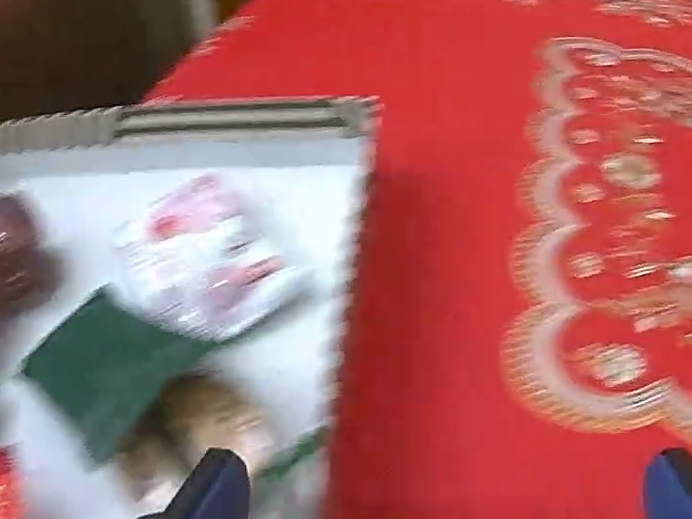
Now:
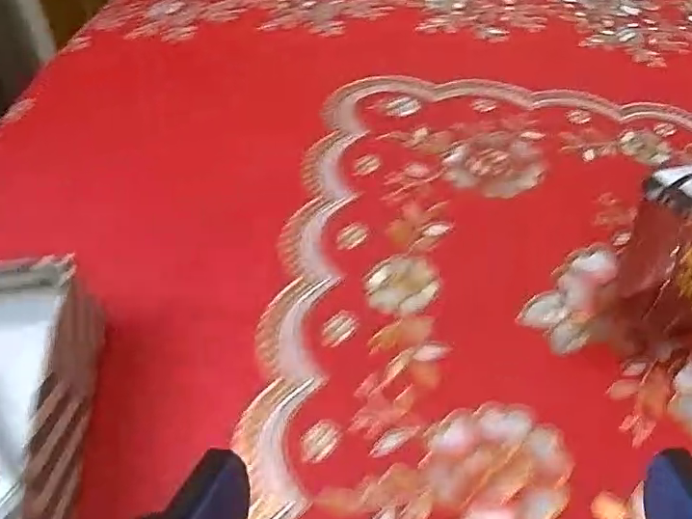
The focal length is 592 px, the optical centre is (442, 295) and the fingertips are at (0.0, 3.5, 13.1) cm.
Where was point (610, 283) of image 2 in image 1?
out of view
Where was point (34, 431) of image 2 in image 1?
[354, 217]
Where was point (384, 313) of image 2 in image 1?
[619, 186]
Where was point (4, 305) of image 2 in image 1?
[282, 138]
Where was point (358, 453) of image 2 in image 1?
[617, 275]
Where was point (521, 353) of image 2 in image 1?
out of view
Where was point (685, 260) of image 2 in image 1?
out of view
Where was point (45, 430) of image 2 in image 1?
[359, 221]
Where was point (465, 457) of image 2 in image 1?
out of view
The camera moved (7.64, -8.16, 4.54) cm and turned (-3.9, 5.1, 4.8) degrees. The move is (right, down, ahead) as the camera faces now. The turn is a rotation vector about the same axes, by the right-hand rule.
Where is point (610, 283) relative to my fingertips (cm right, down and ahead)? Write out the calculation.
Match in image 1: out of view, so can't triangulate
Depth ≈ 23.7 cm
Right of the camera ≈ 6.9 cm
Down from the camera ≈ -0.5 cm
From the fingertips = (right, down, depth) − fingertips = (6.9, -0.5, 23.7) − (0.0, 3.5, 13.1) = (6.9, -4.0, 10.6) cm
Between the fingers? no
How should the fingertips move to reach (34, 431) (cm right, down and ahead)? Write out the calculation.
Match in image 1: (354, 217)
Lens distortion: too large to triangulate
Depth ≈ 14.6 cm
Right of the camera ≈ -12.5 cm
Down from the camera ≈ 4.2 cm
From the fingertips = (right, down, depth) − fingertips = (-12.5, 4.2, 14.6) − (0.0, 3.5, 13.1) = (-12.5, 0.7, 1.5) cm
Between the fingers? no
